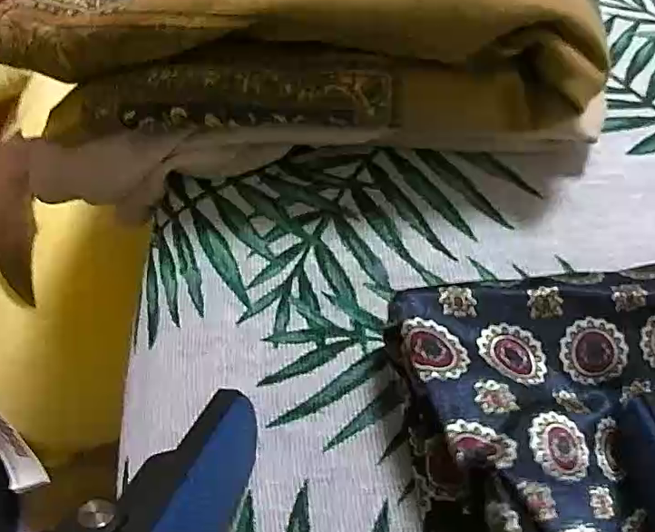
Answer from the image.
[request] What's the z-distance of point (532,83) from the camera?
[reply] Roughly 13.3 cm from the viewpoint.
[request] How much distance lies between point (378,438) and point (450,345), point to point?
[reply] About 2.8 cm, straight-line.
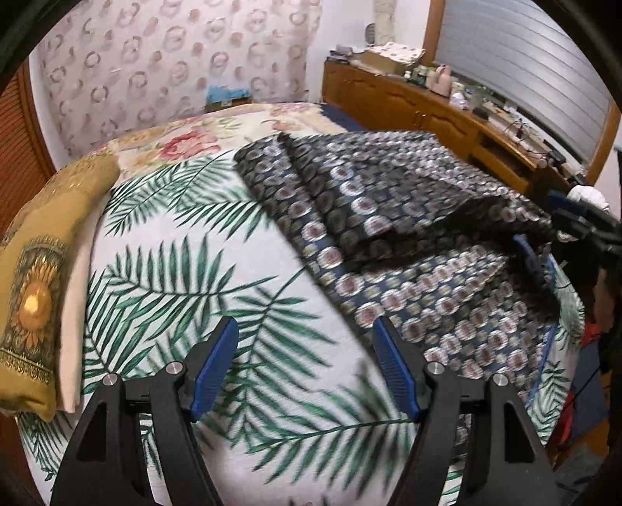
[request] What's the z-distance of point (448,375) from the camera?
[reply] Roughly 6.5 cm from the viewpoint.
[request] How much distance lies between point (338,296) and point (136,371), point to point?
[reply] About 14.8 cm, straight-line.
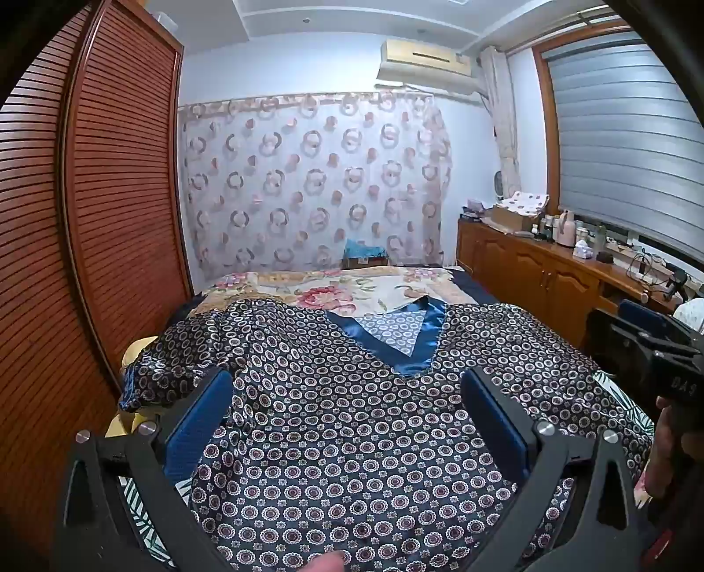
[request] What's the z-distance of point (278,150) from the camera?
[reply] Roughly 184.1 cm from the viewpoint.
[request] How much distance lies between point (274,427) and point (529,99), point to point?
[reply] About 252.4 cm, straight-line.
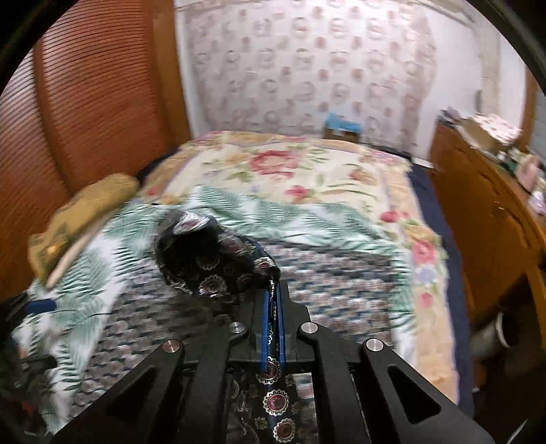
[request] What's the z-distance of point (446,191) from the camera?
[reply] Roughly 122.6 cm from the viewpoint.
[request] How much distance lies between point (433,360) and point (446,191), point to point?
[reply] About 143.9 cm, straight-line.
